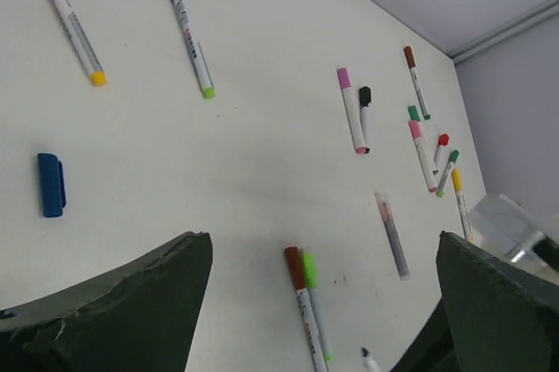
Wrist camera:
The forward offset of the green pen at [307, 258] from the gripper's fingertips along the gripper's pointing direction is 125 mm.
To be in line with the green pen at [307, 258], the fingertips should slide 15 mm to the left.
